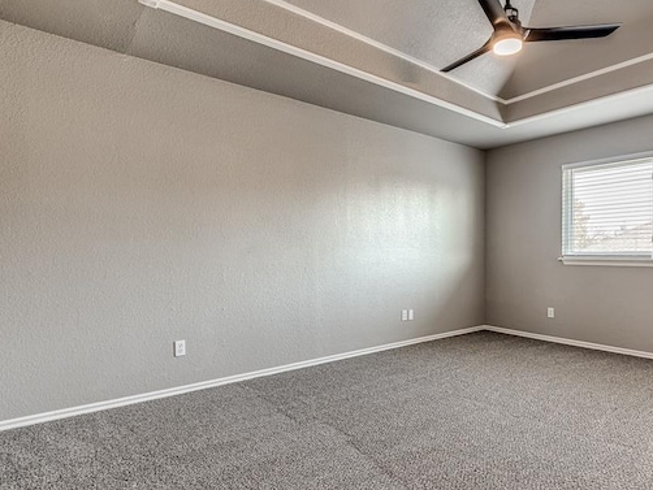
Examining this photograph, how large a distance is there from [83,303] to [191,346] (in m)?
0.82

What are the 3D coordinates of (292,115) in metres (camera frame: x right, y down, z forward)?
(-0.31, -1.17, 3.81)

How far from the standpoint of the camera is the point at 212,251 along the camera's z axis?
132 inches

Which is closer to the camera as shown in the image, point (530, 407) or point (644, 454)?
point (644, 454)

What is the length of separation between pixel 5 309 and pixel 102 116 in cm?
139

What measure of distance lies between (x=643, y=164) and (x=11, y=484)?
5603 mm

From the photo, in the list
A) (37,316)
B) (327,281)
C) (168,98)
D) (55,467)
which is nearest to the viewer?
(55,467)

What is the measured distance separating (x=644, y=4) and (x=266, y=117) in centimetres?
314

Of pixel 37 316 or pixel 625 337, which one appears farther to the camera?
pixel 625 337

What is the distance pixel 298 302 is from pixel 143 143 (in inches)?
71.1

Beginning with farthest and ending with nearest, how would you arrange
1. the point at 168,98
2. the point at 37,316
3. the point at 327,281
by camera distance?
1. the point at 327,281
2. the point at 168,98
3. the point at 37,316

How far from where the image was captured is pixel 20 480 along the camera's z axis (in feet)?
6.30

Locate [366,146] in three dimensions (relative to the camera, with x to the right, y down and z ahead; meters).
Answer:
(0.42, -1.02, 4.36)

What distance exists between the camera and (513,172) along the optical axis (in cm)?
527

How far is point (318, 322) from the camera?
154 inches

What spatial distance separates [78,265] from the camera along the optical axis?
110 inches

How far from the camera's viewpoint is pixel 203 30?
8.81ft

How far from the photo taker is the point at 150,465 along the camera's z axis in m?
2.03

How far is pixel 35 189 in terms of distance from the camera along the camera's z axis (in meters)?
2.67

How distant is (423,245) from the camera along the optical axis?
4.88 m

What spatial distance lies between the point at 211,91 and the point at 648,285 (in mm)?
4542

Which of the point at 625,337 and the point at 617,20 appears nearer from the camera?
the point at 617,20

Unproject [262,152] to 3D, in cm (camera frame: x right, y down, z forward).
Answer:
(-55, -79, 363)
